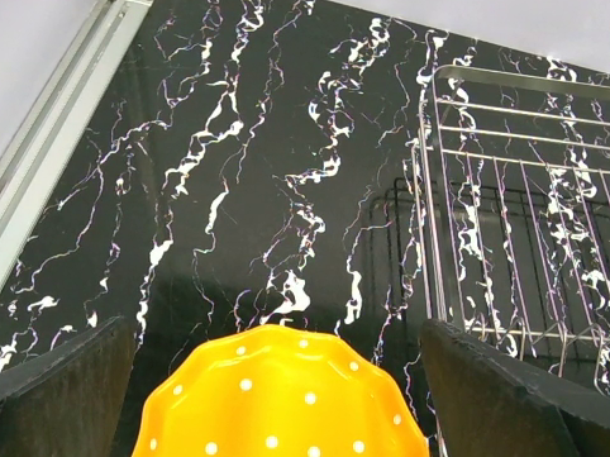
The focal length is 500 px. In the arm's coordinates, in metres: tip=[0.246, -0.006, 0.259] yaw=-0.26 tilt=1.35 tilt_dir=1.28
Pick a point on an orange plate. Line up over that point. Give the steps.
Orange plate: pixel (280, 455)
Going straight down, the gripper lands at: (242, 441)
Gap right in the picture ≈ 0.025 m
Gap up in the picture ≈ -0.009 m
Picture right, in the arm's axes = (cos(yaw), sin(yaw)) = (cos(-0.26), sin(-0.26)) = (0.966, -0.257)
Picture up, in the arm's axes = (-sin(yaw), cos(yaw)) = (0.257, 0.966)
Move = gap right × picture right + gap up × picture up = 0.025 × (0.966, -0.257) + (-0.009) × (0.257, 0.966) = (0.022, -0.015) m
Goal = tip + move = (0.246, -0.006) + (0.022, -0.015) = (0.268, -0.021) m
Distance to move = √(0.022² + (-0.015)²) = 0.027 m
Lined up before moving (within 0.02 m)? 0.027 ≥ 0.02, so no
